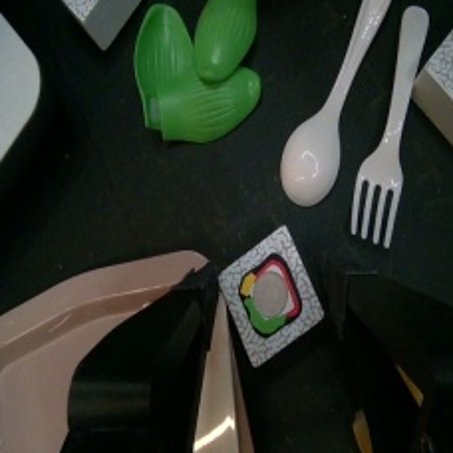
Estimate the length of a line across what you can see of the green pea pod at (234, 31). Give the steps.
Physical size ≈ 3.1 cm
Edge pixels: (198, 26), (255, 34)
Size in the image = √((255 − 198)² + (34 − 26)²) = 58 px
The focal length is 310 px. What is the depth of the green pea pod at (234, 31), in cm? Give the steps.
Depth = focal length × physical size ÷ size in the image = 310 × 3.1 ÷ 58 = 16.6 cm
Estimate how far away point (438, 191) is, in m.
0.15
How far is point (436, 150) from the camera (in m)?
0.16
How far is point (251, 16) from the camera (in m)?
0.17
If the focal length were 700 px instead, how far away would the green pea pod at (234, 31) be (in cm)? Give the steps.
Depth = focal length × physical size ÷ size in the image = 700 × 3.1 ÷ 58 = 37.4 cm
